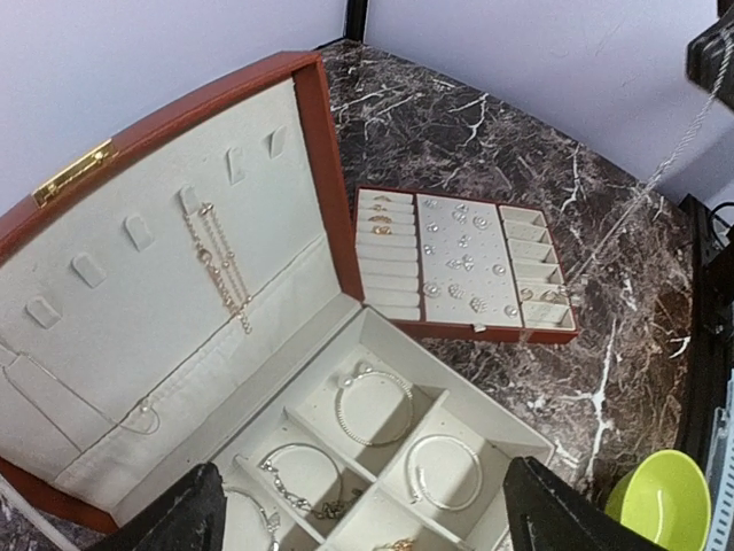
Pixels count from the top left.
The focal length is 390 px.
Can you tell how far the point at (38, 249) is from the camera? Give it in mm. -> 109 mm
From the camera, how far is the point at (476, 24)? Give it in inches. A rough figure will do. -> 23 in
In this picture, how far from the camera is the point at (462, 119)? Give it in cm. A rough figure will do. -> 53 cm
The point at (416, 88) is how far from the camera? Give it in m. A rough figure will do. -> 0.57 m
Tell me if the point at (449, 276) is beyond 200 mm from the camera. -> Yes
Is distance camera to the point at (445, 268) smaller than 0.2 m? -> No
